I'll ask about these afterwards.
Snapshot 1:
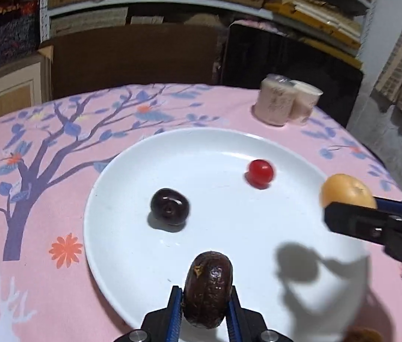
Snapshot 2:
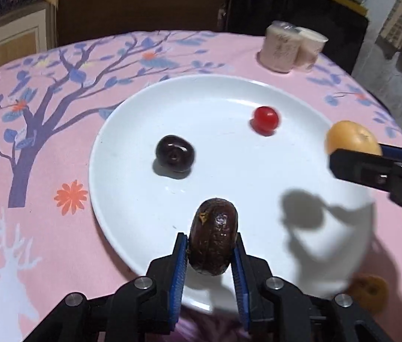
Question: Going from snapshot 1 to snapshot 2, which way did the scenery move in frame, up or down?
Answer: up

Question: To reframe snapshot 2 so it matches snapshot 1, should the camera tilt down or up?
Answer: up

